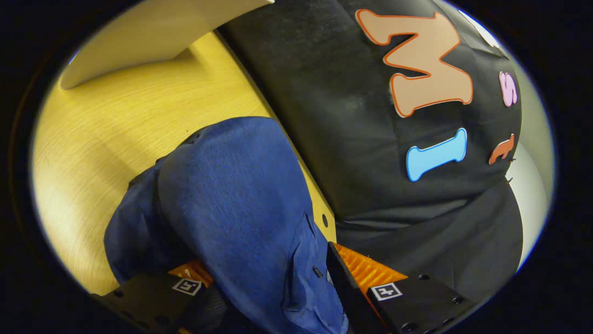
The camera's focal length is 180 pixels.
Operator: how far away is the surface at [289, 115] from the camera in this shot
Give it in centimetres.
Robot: 47 centimetres.
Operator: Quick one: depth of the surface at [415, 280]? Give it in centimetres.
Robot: 6 centimetres.
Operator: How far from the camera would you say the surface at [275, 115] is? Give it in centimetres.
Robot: 48 centimetres.
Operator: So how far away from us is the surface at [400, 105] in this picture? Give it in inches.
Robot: 16 inches.
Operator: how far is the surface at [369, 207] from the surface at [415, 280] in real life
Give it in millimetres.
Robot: 681 millimetres.
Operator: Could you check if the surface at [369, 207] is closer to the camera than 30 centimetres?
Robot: No.
